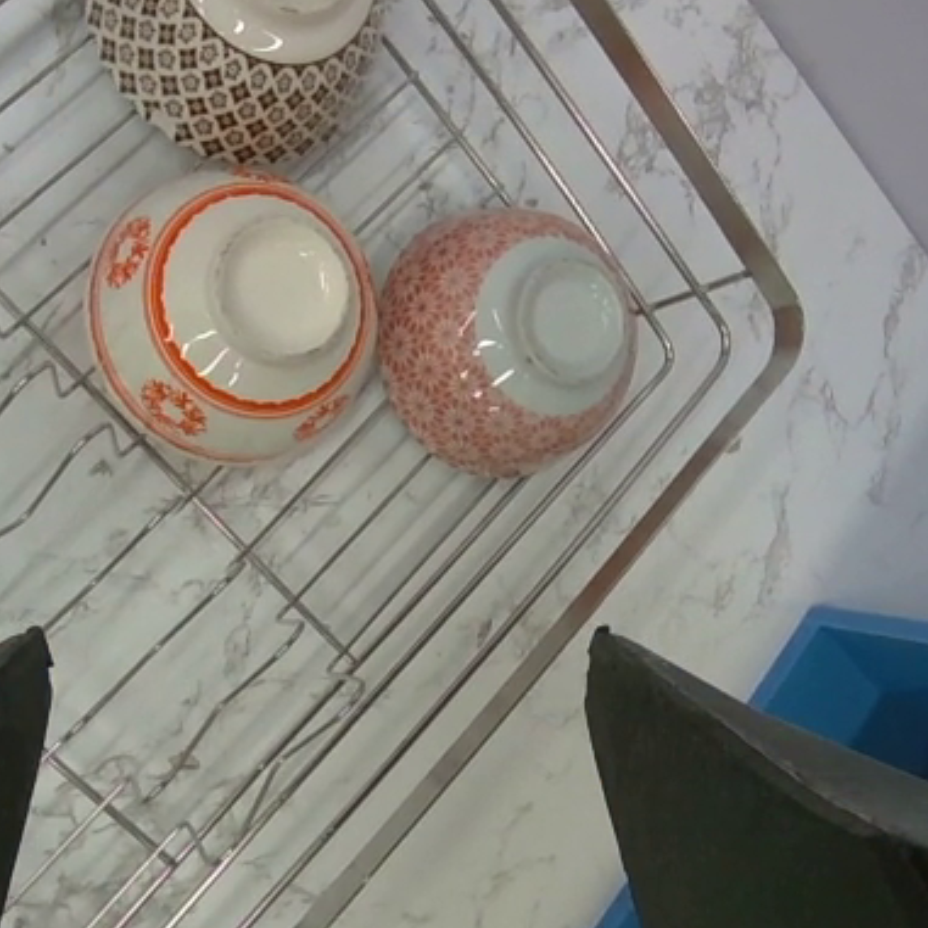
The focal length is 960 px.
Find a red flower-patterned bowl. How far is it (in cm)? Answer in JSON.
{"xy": [507, 317], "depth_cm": 35.7}
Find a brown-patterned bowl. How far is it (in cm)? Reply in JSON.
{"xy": [237, 45], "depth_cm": 32.2}
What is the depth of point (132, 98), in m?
0.354
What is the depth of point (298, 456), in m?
0.414
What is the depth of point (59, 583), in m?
0.382
